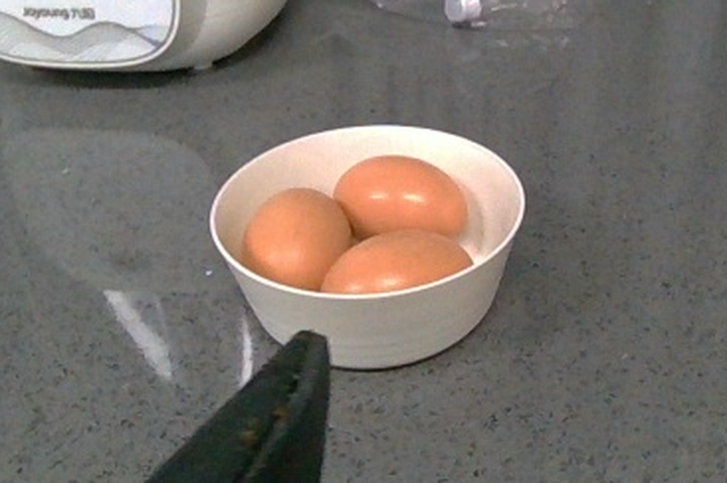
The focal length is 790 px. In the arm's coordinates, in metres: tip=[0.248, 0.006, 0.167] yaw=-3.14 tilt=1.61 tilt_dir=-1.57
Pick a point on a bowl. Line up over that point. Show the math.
Bowl: at (393, 329)
Spot straight below the gripper: below the picture
Error right in the picture ≈ -0.032 m
Error up in the picture ≈ 0.130 m
Picture right, in the arm's axes = (cos(yaw), sin(yaw)) = (cos(-3.14), sin(-3.14)) = (-1.000, -0.002)
Picture up, in the arm's axes = (-sin(yaw), cos(yaw)) = (0.002, -1.000)
Move = error right × picture right + error up × picture up = -0.032 × (-1.000, -0.002) + 0.130 × (0.002, -1.000) = (0.032, -0.130) m
Target = tip + move = (0.248, 0.006) + (0.032, -0.130) = (0.280, -0.124) m
Length of the move = √(0.032² + (-0.130)²) = 0.134 m
Lined up before moving (within 0.02 m)? 0.134 ≥ 0.02, so no
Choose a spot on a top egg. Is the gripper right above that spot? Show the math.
Top egg: at (387, 194)
Spot straight below the gripper: below the picture
Error right in the picture ≈ -0.039 m
Error up in the picture ≈ 0.196 m
Picture right, in the arm's axes = (cos(yaw), sin(yaw)) = (cos(-3.14), sin(-3.14)) = (-1.000, -0.002)
Picture up, in the arm's axes = (-sin(yaw), cos(yaw)) = (0.002, -1.000)
Move = error right × picture right + error up × picture up = -0.039 × (-1.000, -0.002) + 0.196 × (0.002, -1.000) = (0.039, -0.196) m
Target = tip + move = (0.248, 0.006) + (0.039, -0.196) = (0.287, -0.190) m
Length of the move = √(0.039² + (-0.196)²) = 0.200 m
Lined up (within 0.02 m)? 0.200 ≥ 0.02, so no
